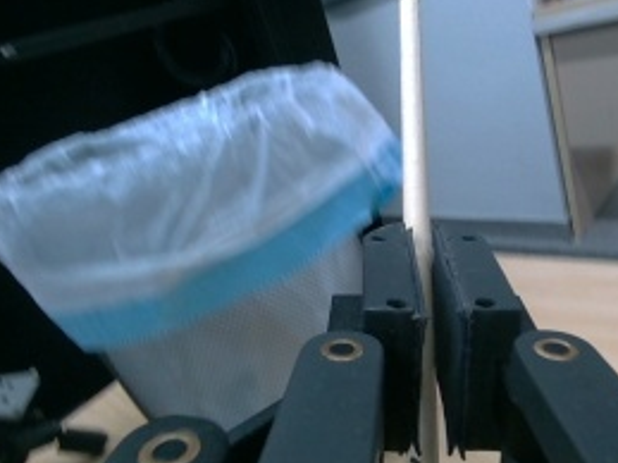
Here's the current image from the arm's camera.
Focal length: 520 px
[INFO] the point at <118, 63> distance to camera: 1.4 meters
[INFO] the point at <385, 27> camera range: 1.7 meters
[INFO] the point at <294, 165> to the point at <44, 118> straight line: 1.3 meters
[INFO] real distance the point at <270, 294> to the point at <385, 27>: 1.6 meters
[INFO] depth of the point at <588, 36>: 1.3 meters
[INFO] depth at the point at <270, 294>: 0.3 meters
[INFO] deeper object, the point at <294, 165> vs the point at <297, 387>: The point at <294, 165>
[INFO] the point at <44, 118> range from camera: 1.3 meters
